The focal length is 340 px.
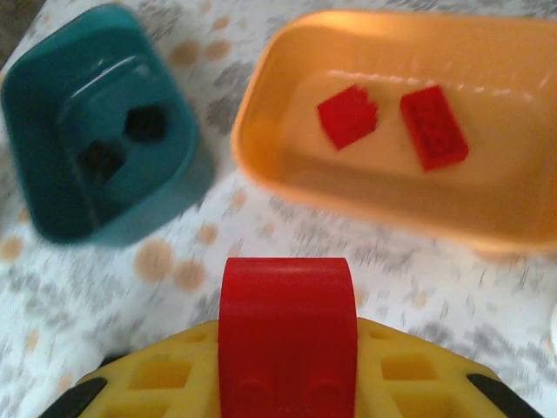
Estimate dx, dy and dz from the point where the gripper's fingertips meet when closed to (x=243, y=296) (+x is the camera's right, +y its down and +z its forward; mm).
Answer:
(-10, -16, -16)

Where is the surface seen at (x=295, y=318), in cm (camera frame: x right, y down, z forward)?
(0.3, 2.3, 7.1)

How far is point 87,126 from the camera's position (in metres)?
0.385

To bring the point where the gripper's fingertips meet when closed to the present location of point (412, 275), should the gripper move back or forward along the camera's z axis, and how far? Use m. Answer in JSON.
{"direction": "forward", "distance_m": 0.166}

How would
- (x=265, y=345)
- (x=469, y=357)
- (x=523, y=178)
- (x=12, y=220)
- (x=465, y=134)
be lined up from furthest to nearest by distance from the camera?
(x=12, y=220) → (x=465, y=134) → (x=523, y=178) → (x=469, y=357) → (x=265, y=345)

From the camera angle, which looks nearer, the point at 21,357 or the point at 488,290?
the point at 488,290

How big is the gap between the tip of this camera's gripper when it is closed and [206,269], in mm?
218

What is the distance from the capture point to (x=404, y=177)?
0.919ft

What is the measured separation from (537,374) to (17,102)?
0.512 meters

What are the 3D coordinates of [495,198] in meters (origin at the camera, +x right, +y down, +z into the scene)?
(0.165, -0.008, 0.259)

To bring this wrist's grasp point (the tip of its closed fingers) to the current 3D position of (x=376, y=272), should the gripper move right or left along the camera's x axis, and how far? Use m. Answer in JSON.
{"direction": "right", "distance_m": 0.074}

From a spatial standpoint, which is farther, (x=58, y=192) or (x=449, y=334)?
(x=58, y=192)

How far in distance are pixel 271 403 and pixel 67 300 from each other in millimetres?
331

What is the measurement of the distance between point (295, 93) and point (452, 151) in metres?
0.148

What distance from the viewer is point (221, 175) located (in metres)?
0.326

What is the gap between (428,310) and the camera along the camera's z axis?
249mm

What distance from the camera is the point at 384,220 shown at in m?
0.217

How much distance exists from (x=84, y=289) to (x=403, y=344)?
1.091 feet

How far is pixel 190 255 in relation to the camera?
0.308 m

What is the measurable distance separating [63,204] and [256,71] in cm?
22.0

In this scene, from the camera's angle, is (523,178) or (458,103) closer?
(523,178)

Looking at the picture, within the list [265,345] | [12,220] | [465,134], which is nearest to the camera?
[265,345]

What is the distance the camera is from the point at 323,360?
0.225ft

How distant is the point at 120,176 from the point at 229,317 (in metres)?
0.325

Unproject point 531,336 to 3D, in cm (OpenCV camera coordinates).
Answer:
(17.1, 8.7, 22.9)

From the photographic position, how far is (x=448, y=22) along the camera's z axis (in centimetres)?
24.8

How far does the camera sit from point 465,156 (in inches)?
10.16
